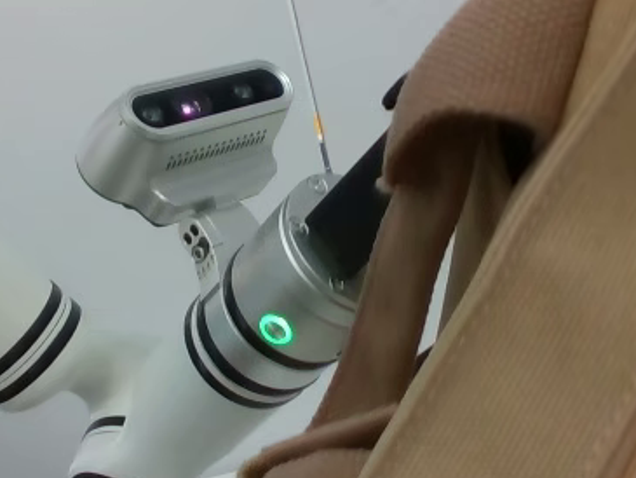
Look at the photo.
How far is pixel (206, 154) from me, looking through this camera?
Roughly 391 mm from the viewpoint.

How far is pixel (65, 42) from me, looking through this camera?
Roughly 745 mm from the viewpoint.

How far is pixel (309, 152) from me, looking through this camera?
Roughly 783 mm from the viewpoint.

